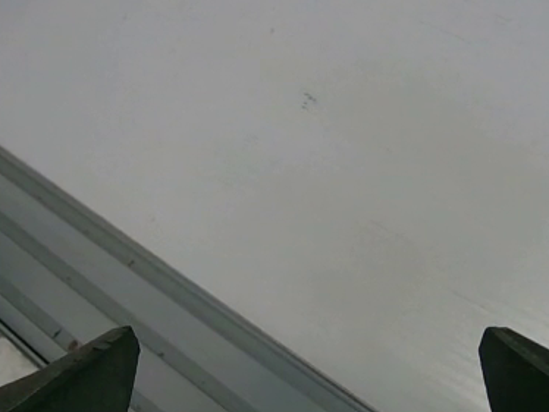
Query: For the spot at column 206, row 115 and the spot at column 413, row 186, which is farther from the camera?
Result: The spot at column 206, row 115
Query: The spot at column 104, row 241 is how far from the camera, in metres? A rough figure will do.
Result: ~0.32 m
Query: Distance from the spot at column 206, row 115 to the spot at column 104, row 241, in metres? A rough figure will do.
Result: ~0.09 m
Query: Which lies at the greater depth: the spot at column 492, row 179 or the spot at column 251, row 176?
Result: The spot at column 251, row 176
Query: How far is the spot at column 43, row 195 from the spot at column 413, row 186, in metres? A rough figure will do.
Result: ~0.22 m
